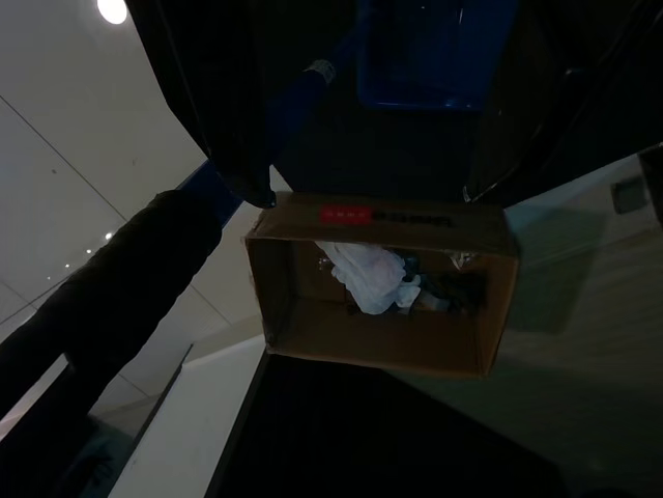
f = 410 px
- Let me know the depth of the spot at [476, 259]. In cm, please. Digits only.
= 75.9
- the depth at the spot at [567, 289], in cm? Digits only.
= 79.1
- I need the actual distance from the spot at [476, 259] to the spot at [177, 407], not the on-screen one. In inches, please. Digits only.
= 26.9
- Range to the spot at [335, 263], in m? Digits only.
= 0.725
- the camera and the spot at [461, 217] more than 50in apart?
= No.
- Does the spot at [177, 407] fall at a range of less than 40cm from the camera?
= No.
